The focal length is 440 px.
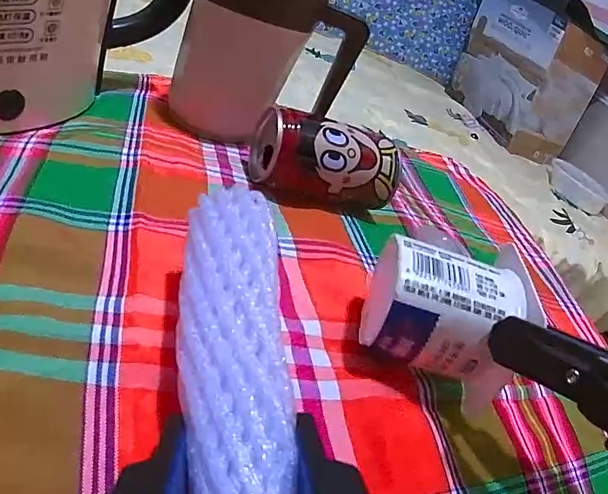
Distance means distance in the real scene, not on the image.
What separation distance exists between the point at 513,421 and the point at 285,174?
18.1cm

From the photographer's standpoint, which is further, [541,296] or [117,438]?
[541,296]

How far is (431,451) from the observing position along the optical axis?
16.0 cm

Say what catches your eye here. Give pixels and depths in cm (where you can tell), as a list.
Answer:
- red cartoon can [327, 156]: 25.1 cm
- white foam net sleeve [233, 351]

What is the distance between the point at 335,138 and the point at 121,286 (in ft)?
0.493

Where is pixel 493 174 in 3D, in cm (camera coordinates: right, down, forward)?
(39.8, -16.0, 86.3)

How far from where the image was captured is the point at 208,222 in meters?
0.142

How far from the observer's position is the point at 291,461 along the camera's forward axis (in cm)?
9.5

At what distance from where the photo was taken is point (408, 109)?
101.1 centimetres

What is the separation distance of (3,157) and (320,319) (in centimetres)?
18.5

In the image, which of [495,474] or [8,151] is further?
[8,151]

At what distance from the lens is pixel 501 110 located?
51.01 inches

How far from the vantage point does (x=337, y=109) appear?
0.770 m

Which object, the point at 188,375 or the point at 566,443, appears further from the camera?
the point at 566,443

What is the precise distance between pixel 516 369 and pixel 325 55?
1179 mm

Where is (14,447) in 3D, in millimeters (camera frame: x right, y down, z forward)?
(-81, 55, 96)

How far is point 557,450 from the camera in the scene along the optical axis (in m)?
0.194

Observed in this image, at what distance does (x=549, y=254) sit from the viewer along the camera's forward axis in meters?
0.721
